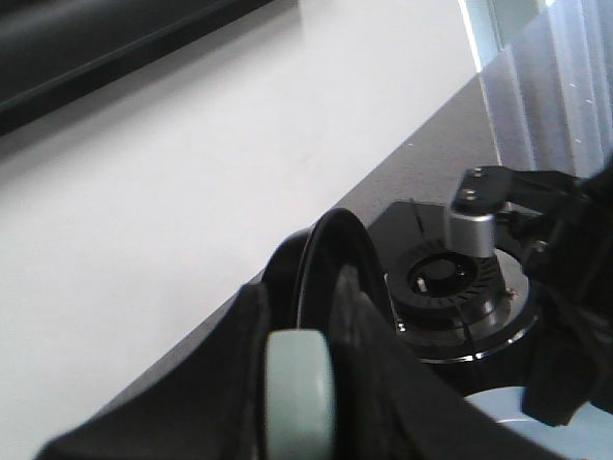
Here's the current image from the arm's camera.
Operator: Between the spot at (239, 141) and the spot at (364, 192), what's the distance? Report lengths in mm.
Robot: 237
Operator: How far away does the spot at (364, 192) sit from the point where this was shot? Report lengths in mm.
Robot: 788
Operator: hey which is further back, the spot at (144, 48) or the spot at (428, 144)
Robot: spot at (428, 144)
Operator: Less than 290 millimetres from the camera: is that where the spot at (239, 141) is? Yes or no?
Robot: No.
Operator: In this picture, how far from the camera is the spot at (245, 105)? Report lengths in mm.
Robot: 636
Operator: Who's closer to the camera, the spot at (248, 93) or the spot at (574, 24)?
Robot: spot at (248, 93)
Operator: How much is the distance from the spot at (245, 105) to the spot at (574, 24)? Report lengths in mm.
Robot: 831
